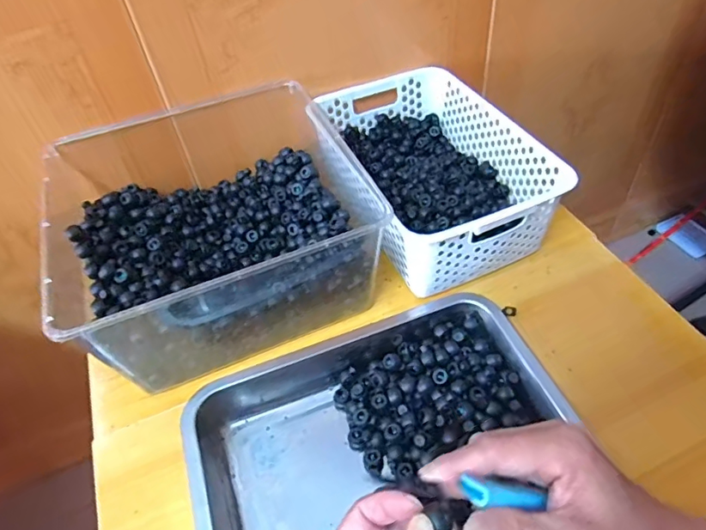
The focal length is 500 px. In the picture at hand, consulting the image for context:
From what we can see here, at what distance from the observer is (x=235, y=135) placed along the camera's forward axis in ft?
2.144

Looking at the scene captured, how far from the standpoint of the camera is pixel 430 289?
0.548m

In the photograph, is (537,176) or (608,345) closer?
(608,345)

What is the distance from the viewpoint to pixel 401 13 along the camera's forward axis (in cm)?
64.4

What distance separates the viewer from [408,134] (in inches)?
27.89

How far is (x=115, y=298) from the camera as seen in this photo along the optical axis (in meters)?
0.501

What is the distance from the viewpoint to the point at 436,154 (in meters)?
0.687

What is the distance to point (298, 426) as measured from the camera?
0.476m

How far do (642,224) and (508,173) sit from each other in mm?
1149

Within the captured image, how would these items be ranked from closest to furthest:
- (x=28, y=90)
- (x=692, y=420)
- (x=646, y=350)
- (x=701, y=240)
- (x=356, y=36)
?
(x=692, y=420), (x=646, y=350), (x=28, y=90), (x=356, y=36), (x=701, y=240)

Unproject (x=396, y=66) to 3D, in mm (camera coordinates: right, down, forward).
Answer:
(60, -271, 684)

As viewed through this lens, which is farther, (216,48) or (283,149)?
(283,149)

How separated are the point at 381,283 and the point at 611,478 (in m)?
0.368

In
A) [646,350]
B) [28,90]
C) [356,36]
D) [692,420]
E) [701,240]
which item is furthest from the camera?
[701,240]

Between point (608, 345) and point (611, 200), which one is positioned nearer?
point (608, 345)

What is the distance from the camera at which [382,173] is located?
66.2 centimetres

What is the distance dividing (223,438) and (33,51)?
429 millimetres

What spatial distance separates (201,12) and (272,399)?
417mm

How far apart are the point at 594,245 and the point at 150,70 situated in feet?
1.809

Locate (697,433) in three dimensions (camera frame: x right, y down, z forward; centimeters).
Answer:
(31.2, 15.2, 43.3)

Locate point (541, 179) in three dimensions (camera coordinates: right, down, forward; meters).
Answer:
(0.219, -0.099, 0.567)

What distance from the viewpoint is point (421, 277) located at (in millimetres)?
537

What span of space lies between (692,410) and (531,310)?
0.570 feet
